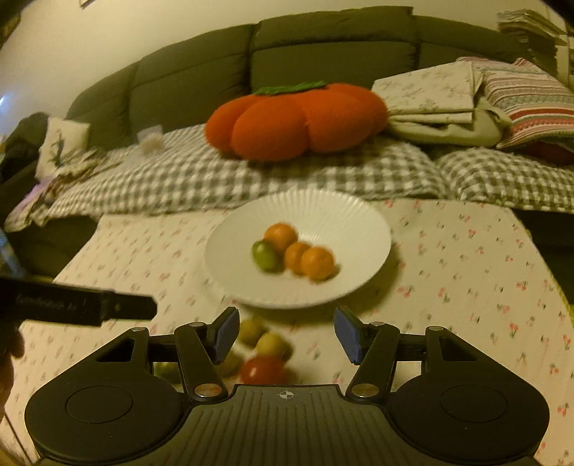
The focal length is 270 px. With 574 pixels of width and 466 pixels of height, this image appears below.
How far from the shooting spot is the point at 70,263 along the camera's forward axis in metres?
0.400

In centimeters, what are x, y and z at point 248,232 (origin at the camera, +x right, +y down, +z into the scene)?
(-5.2, -2.0, 34.7)

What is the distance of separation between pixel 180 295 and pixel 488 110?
0.650m

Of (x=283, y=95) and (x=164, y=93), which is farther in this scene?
(x=164, y=93)

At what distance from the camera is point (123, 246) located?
16.31 inches

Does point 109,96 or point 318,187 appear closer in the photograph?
point 318,187

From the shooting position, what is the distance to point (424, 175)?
0.386 meters

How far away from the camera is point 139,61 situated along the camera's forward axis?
2.990 feet

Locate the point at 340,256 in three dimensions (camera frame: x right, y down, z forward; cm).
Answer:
(6.1, 0.9, 30.5)

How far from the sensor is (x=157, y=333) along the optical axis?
0.857ft

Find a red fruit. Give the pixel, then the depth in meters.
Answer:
(263, 369), 0.188 meters

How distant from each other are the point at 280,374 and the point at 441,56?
3.290 feet

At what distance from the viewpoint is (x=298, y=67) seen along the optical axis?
2.467 ft

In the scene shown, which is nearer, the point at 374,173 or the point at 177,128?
the point at 374,173

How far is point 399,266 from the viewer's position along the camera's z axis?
0.963 ft

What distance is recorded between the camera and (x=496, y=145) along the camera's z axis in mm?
412

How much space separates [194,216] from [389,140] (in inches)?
16.47

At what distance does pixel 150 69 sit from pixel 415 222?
120.3cm
